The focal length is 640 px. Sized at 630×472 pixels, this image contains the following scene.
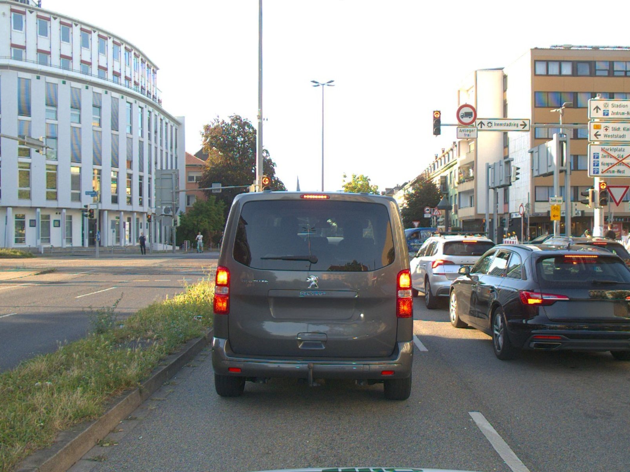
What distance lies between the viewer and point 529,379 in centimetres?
682

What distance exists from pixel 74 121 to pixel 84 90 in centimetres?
310

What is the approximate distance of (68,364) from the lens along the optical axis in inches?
259

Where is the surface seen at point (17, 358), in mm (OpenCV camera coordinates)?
(-3678, 1444, 8009)

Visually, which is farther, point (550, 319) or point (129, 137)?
point (129, 137)

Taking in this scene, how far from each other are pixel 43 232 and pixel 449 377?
6029 cm

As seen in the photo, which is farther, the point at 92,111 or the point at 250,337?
the point at 92,111

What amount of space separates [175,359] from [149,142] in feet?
228

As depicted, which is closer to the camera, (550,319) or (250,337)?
(250,337)

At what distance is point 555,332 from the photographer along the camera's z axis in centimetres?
716

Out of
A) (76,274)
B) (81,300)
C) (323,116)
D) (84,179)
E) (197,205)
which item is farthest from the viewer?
(197,205)

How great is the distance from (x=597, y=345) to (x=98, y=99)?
208 ft

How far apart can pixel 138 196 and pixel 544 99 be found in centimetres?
4290

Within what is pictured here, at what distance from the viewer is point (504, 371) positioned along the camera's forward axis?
727 cm

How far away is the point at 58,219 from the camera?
61.8 metres

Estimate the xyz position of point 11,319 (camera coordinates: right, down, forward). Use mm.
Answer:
(-5617, 1480, 11997)

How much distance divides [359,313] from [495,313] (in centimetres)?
296

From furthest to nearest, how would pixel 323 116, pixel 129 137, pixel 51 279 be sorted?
1. pixel 129 137
2. pixel 323 116
3. pixel 51 279

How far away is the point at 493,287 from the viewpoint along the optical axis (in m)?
8.47

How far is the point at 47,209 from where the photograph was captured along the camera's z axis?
60944 millimetres

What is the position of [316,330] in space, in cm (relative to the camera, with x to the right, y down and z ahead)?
(2, 77, 547)

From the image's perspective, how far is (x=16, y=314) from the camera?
1298cm

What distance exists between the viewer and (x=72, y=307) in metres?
14.0
